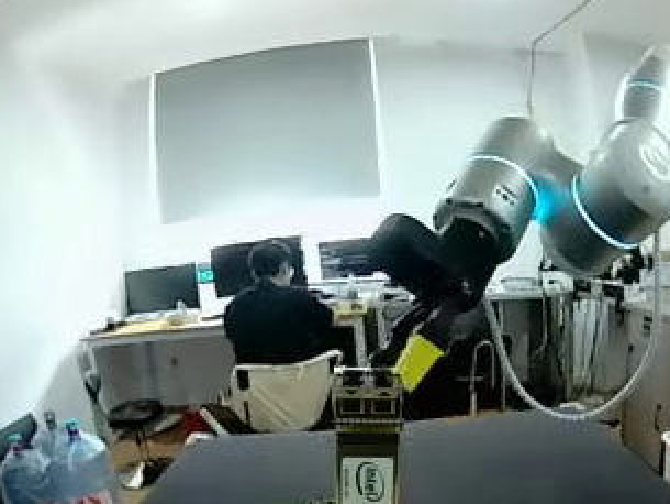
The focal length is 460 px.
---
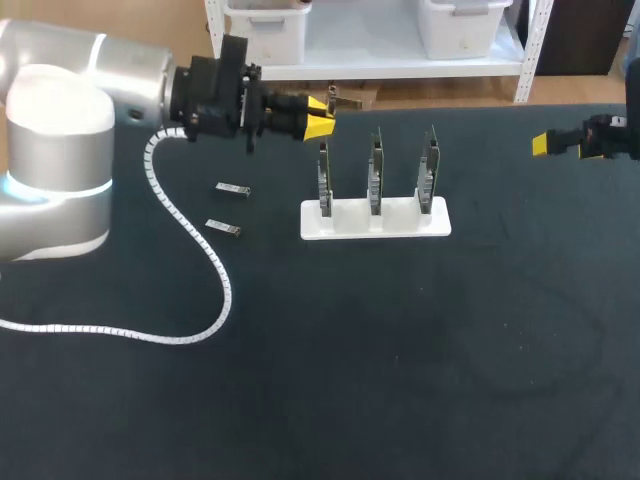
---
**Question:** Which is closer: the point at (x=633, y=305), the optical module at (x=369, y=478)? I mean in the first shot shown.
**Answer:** The optical module at (x=369, y=478).

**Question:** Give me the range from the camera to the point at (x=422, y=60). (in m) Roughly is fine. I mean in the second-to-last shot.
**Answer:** Approximately 3.1 m.

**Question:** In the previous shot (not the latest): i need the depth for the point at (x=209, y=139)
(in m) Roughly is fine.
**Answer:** Approximately 3.2 m.

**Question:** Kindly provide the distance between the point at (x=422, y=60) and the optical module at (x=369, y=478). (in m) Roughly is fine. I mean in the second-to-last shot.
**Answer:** Approximately 3.3 m.

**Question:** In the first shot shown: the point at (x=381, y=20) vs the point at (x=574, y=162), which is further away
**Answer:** The point at (x=381, y=20).

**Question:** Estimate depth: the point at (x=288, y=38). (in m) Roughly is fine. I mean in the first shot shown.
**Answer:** Approximately 3.2 m.

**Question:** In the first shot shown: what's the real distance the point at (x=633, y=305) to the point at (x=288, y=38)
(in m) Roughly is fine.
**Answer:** Approximately 2.8 m.

